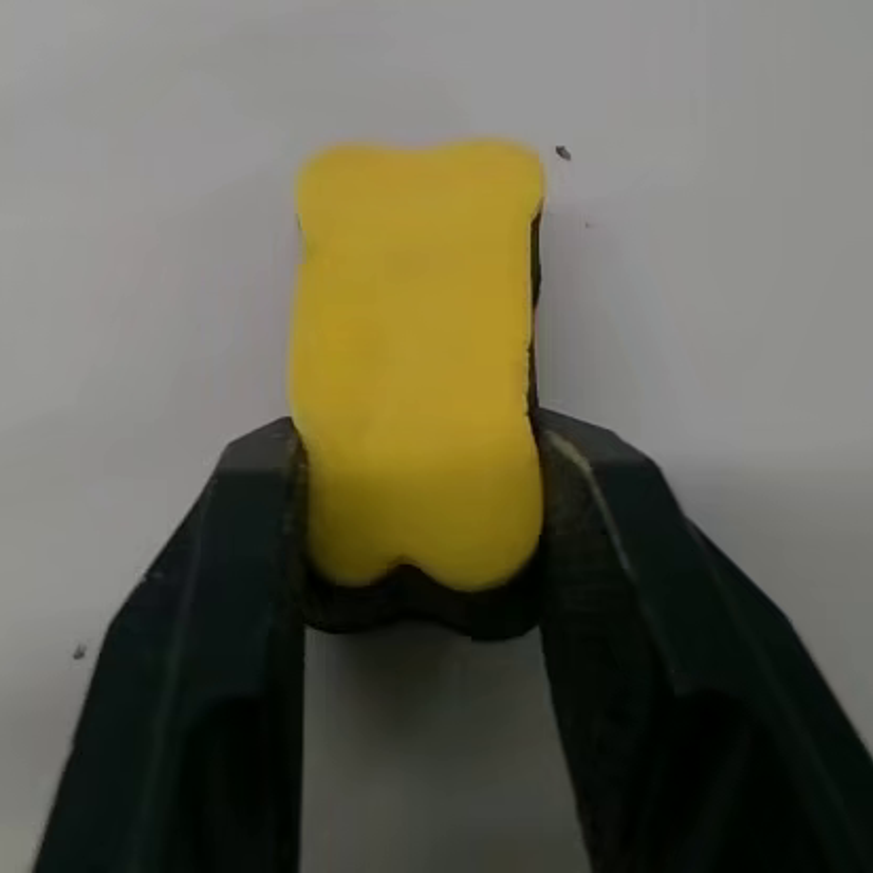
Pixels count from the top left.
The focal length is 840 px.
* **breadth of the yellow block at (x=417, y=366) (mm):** 26
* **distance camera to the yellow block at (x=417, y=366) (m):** 0.092
